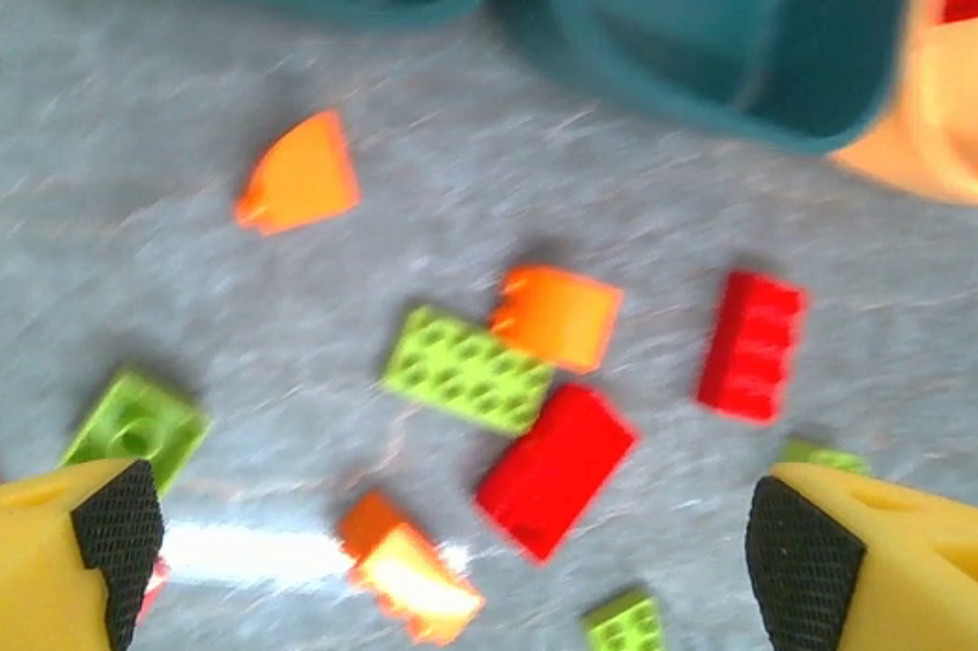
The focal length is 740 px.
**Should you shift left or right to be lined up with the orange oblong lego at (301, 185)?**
left

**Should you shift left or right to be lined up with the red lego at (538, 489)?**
right

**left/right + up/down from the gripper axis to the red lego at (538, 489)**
0.032 meters to the right / 0.140 meters down

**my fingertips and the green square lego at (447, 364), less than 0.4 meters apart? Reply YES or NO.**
YES

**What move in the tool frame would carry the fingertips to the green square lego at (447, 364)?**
0.003 meters to the left / 0.095 meters down / 0.156 meters forward

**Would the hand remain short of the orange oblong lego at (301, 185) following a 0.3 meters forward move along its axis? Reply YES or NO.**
NO

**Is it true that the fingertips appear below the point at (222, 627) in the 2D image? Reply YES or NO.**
NO

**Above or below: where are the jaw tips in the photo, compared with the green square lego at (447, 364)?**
below

